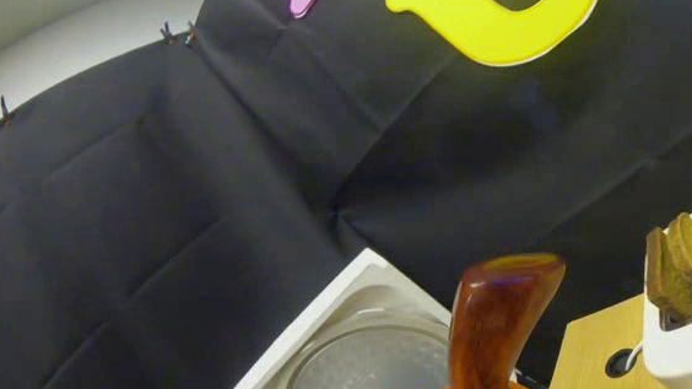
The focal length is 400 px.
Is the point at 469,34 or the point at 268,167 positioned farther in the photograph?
the point at 268,167

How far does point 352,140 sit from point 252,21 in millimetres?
483

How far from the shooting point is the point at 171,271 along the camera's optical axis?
80.2 centimetres

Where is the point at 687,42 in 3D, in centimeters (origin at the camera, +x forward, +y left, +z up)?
(38.1, -47.8, 28.3)

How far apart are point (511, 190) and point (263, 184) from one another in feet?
1.96

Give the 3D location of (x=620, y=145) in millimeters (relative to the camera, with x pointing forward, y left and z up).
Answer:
(523, -436, 100)

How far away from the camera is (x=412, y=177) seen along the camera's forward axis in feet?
2.64

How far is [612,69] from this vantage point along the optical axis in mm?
482

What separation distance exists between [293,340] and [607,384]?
18.70 inches

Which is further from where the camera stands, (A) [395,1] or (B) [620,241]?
(A) [395,1]

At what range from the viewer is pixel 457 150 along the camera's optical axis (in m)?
0.72

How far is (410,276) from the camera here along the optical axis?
930 millimetres

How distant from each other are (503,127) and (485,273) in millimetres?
613

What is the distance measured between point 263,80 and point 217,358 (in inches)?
29.34

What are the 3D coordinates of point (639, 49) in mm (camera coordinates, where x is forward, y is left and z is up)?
(439, -421, 269)

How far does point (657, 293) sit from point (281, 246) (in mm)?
784

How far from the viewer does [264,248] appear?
897mm

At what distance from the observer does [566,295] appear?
695mm

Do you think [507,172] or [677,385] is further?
[507,172]

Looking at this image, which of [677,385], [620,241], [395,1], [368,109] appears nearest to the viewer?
[677,385]

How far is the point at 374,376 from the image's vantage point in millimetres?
304

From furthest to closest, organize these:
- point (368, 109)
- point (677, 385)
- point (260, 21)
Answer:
point (260, 21) → point (368, 109) → point (677, 385)

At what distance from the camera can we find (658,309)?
26.2 cm
